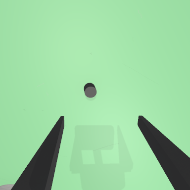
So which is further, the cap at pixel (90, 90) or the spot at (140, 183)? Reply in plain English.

The spot at (140, 183) is the farther one.

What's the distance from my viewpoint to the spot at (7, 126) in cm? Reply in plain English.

Around 27.4 centimetres.

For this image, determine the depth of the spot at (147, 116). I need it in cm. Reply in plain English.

Close to 30.6 centimetres.

